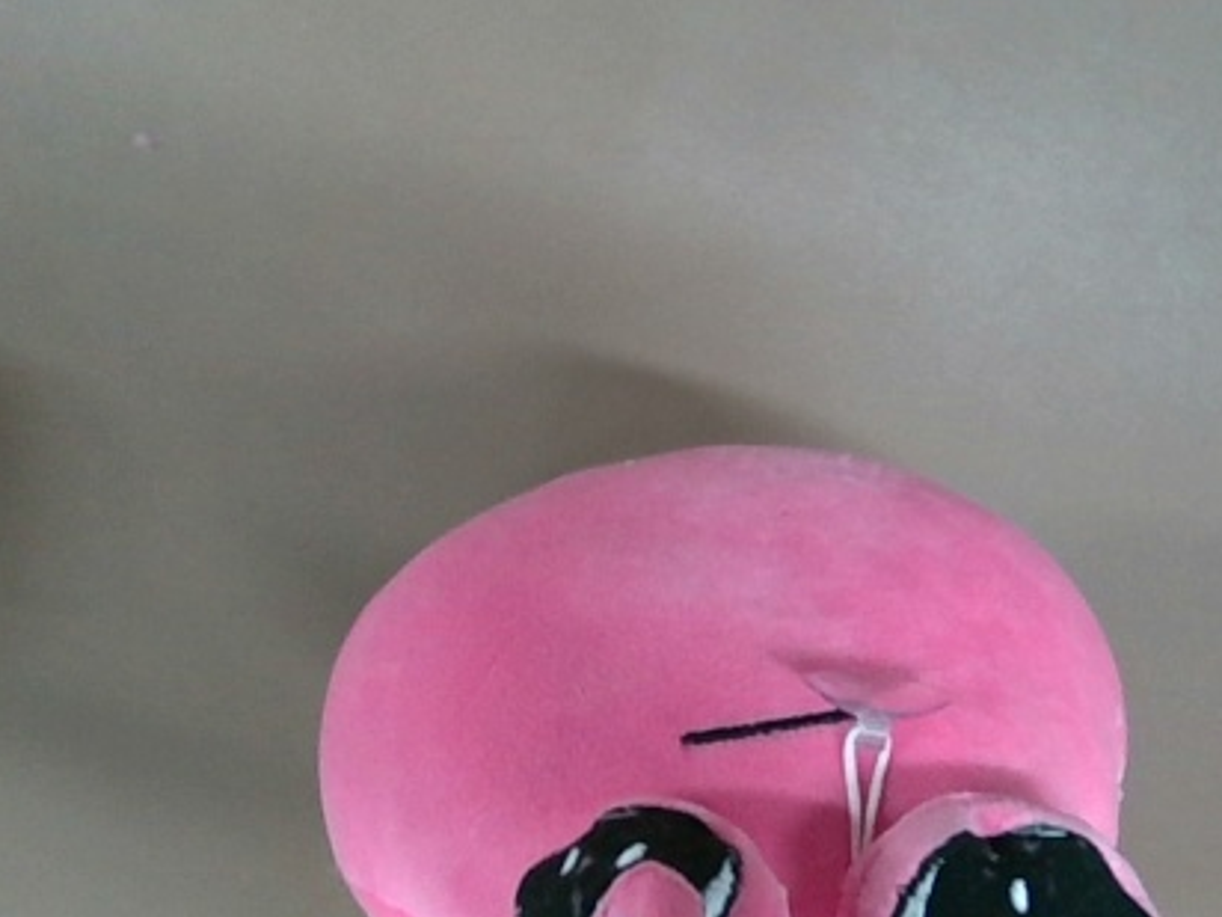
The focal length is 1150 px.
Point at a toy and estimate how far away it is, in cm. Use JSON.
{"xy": [778, 707], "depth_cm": 20.6}
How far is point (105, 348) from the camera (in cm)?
45.5
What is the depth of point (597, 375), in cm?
44.8
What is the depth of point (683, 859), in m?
0.17
